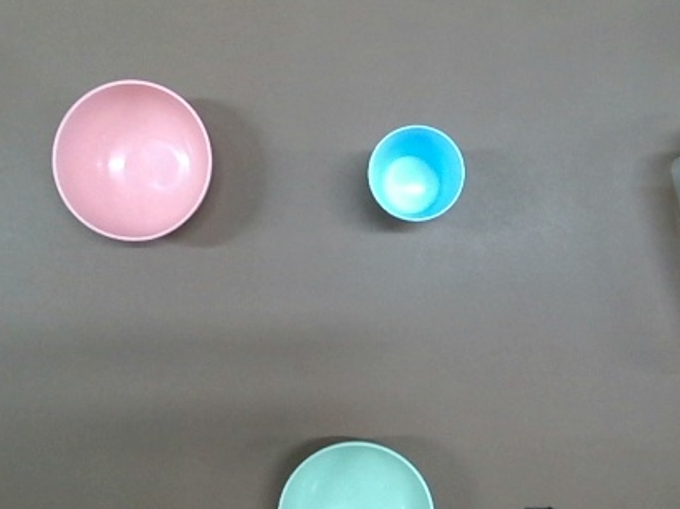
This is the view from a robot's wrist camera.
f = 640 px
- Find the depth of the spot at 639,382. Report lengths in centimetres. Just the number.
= 58.0
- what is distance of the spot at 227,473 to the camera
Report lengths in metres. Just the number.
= 0.602
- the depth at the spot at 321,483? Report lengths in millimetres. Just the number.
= 587
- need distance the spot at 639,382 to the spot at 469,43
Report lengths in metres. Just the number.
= 0.355
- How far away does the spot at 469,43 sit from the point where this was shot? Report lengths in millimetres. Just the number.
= 593
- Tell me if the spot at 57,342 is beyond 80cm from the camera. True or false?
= false
